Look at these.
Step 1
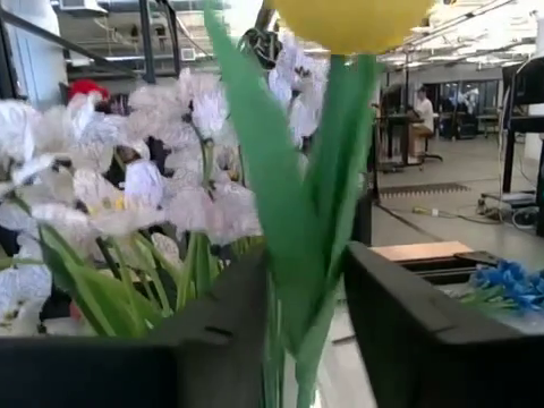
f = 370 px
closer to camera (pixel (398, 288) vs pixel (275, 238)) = Pixel (398, 288).
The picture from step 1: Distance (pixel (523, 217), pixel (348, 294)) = 393.4cm.
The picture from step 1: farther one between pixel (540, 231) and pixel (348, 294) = Pixel (540, 231).
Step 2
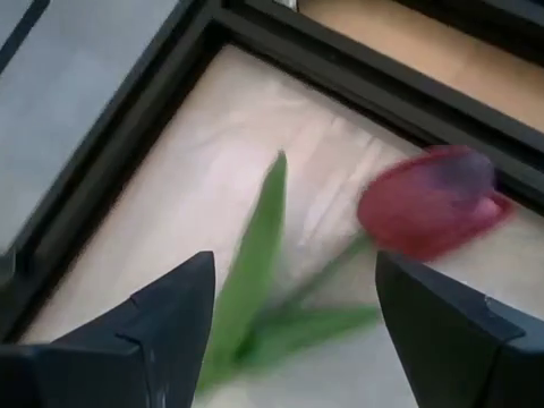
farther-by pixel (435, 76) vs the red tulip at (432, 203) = 3.6cm.
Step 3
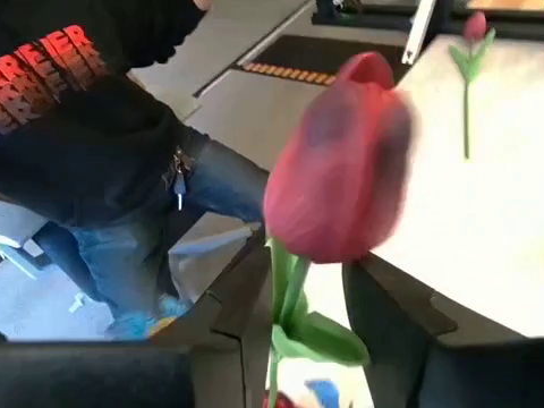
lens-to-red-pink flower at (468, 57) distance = 60.7cm.
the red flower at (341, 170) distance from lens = 7.9cm.
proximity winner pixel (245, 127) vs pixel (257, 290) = Pixel (257, 290).
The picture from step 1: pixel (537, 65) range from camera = 320.6cm.
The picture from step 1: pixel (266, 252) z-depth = 9.9cm.
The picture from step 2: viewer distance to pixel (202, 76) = 20.0cm.
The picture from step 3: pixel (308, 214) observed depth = 8.3cm.
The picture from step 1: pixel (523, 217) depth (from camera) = 332.5cm.
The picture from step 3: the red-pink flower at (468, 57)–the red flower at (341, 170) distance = 65.6cm.
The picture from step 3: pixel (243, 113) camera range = 203.6cm.
